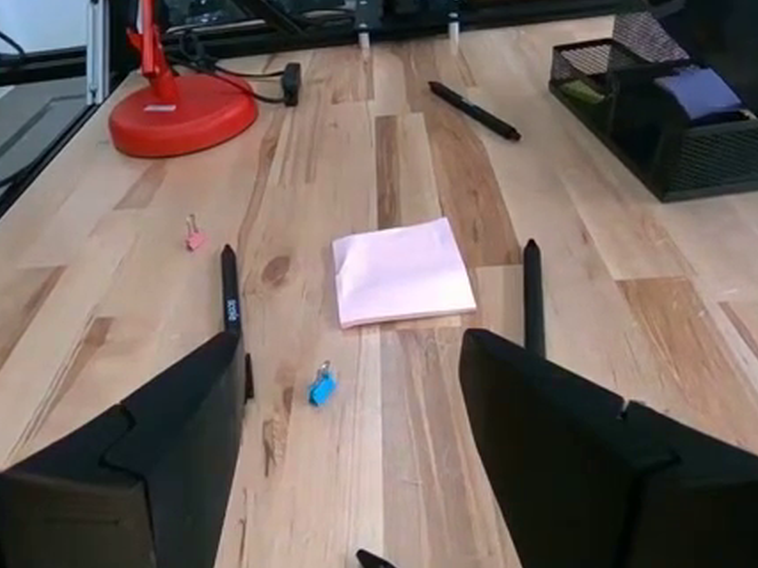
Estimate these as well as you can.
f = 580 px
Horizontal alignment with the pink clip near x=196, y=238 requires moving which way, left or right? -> Left!
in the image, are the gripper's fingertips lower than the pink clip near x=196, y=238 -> Yes.
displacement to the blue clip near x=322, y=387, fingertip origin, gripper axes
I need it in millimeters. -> 6 mm to the left, 109 mm down and 151 mm forward in the hand's frame.
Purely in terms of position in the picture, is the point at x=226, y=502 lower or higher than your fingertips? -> In the picture, the point at x=226, y=502 appears lower than the fingertips.
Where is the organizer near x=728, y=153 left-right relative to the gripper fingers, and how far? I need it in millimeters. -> 254 mm to the right, approximately.
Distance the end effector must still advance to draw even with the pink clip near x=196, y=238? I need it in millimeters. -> 298 mm or so.
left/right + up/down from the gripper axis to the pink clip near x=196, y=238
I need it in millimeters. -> In the end effector's frame, pointing the fingers straight at the pink clip near x=196, y=238 calls for a shift of 95 mm to the left and 80 mm down.
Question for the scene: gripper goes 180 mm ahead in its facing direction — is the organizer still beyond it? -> Yes
